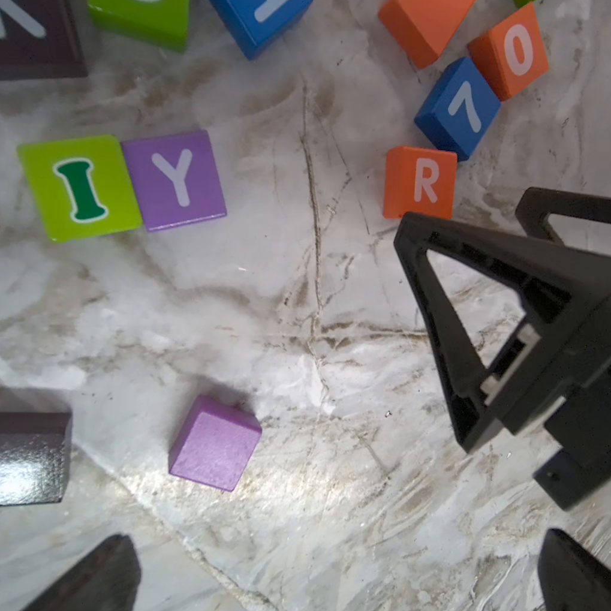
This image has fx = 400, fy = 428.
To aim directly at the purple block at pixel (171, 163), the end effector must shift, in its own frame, up.
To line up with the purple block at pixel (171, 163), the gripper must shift left.
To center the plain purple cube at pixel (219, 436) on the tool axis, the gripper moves 5 centimetres left and 3 centimetres down.
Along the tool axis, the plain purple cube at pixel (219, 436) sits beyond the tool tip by 7 centimetres.
